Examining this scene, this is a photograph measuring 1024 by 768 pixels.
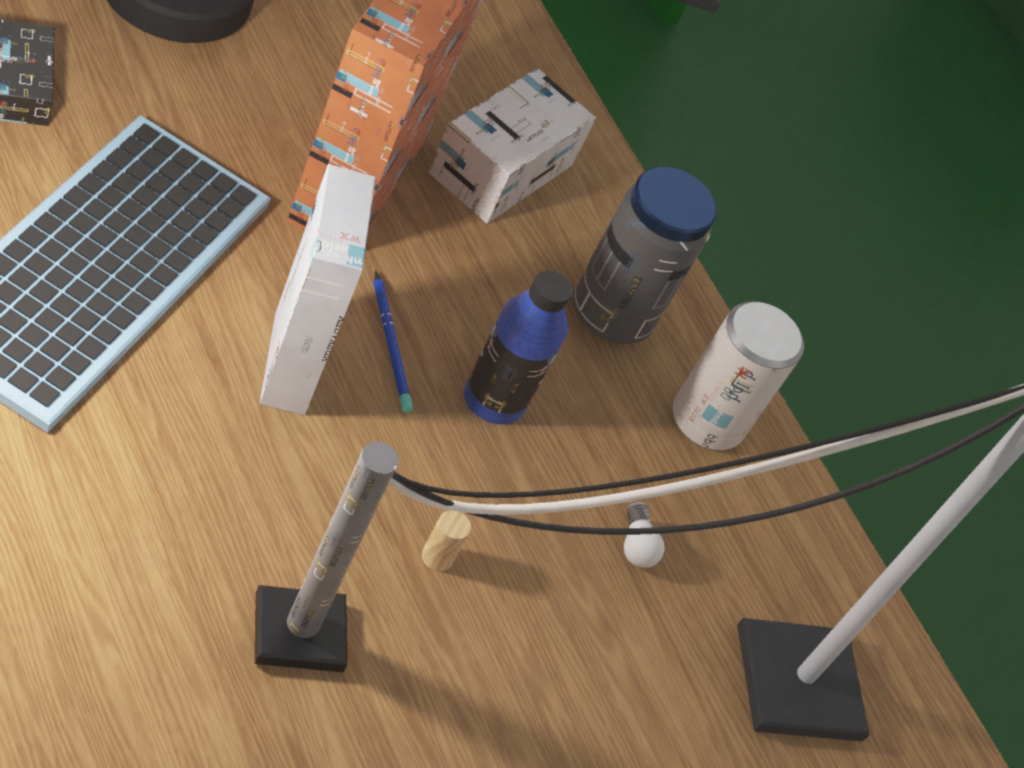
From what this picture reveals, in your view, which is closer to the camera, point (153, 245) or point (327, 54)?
point (153, 245)

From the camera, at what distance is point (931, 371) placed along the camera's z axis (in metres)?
3.045

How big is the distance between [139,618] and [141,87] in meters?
0.513

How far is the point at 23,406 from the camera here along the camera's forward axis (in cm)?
136.2

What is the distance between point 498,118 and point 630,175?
0.164m

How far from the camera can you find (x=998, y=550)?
2.856 metres

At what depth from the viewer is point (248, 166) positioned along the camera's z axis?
1.590m

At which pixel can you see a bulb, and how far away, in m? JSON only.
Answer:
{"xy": [642, 545], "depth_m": 1.445}

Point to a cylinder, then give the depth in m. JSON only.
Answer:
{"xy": [446, 540], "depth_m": 1.376}

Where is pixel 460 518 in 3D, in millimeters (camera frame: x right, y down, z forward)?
(-38, 98, 1384)

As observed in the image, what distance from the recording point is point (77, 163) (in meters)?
1.532

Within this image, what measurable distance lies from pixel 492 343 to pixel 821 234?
1.795 metres

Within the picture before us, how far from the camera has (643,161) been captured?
312.8 cm

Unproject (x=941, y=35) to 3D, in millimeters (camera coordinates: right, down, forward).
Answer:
(817, -663, 3612)

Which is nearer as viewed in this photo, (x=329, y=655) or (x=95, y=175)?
(x=329, y=655)

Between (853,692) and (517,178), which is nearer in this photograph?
(853,692)

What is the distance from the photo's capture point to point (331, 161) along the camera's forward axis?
150.2cm

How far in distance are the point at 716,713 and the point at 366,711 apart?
269 mm

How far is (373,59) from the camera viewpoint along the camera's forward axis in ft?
4.645
